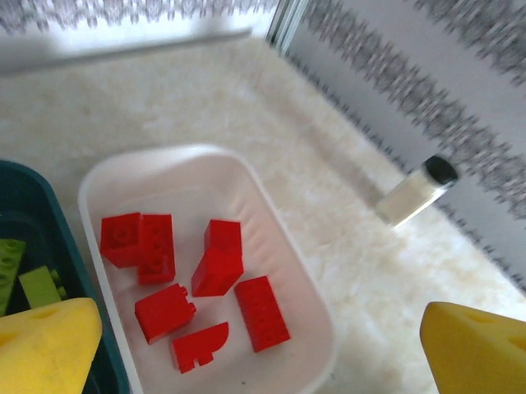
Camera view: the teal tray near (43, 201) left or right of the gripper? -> left
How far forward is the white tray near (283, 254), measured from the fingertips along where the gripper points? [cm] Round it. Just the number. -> 19
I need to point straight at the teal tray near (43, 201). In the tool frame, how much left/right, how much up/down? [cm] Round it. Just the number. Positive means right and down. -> (-18, 5)
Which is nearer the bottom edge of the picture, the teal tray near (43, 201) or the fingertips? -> the fingertips
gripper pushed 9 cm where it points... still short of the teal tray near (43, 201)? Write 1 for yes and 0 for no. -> 1
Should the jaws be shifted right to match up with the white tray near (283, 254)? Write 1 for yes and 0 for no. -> 1
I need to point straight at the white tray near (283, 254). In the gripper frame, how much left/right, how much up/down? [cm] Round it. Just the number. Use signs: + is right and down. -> (2, 11)
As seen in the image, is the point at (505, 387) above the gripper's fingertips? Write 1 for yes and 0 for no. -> 0
